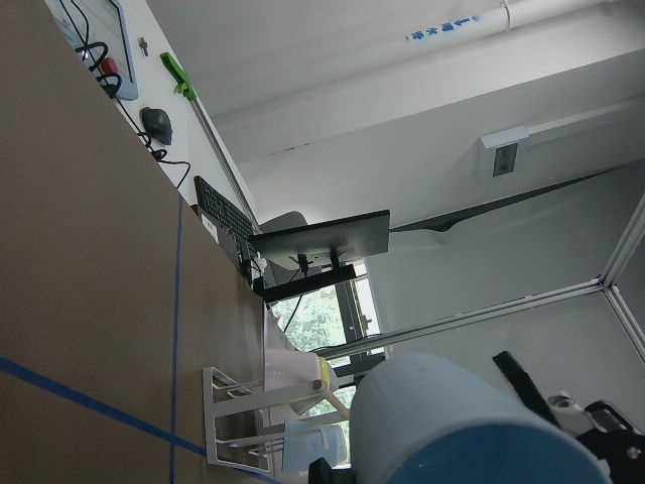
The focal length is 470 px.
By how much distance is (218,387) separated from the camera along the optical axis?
698 millimetres

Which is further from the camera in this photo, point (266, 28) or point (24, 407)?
point (266, 28)

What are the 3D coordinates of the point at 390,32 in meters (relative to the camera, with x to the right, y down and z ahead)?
(0.377, -1.184, 2.617)

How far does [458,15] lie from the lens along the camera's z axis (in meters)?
2.617

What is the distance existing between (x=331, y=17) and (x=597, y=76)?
1416 millimetres

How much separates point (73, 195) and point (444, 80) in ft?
7.419

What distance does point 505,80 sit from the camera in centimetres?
232.4

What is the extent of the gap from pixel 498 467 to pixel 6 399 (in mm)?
333

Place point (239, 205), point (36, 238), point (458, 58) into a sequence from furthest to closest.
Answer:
point (458, 58)
point (239, 205)
point (36, 238)

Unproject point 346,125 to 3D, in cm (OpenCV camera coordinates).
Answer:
(11.9, -61.0, 239.7)

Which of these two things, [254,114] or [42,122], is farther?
[254,114]

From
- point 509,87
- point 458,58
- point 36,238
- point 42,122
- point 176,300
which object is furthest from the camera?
point 458,58

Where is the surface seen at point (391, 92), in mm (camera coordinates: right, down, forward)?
(358, -797, 2450)

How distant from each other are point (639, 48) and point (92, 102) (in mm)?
2586

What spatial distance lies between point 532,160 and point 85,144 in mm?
2746

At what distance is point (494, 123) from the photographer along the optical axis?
8.175ft

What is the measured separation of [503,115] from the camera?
245.5 centimetres

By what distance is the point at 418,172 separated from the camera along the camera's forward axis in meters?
2.705

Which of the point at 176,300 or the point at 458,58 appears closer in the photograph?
the point at 176,300

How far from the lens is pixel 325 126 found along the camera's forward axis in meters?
2.423

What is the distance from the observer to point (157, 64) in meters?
1.153

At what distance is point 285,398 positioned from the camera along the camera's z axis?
650 millimetres

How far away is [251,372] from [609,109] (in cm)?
249.7
